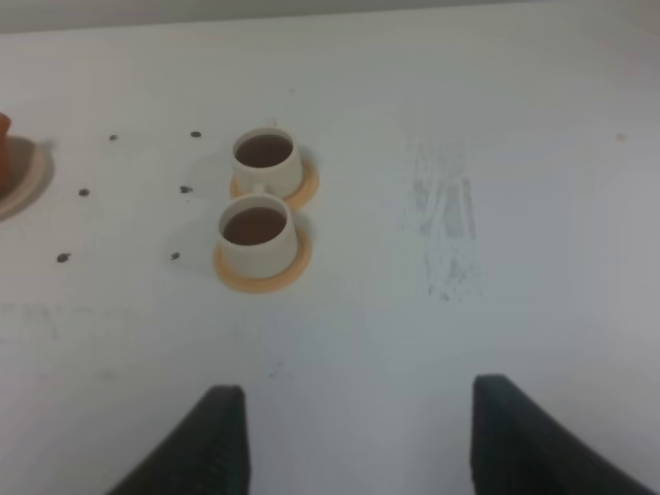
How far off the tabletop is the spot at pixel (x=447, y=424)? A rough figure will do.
0 in
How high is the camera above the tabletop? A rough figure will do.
14 in
